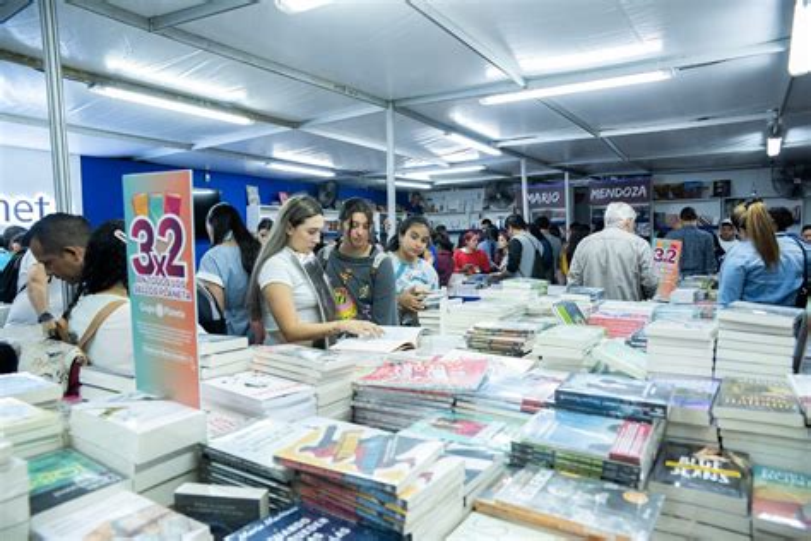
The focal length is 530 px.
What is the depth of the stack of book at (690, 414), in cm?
136.0
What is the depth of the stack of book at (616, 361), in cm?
181.5
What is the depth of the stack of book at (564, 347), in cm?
189.3
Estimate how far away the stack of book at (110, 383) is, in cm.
162.8
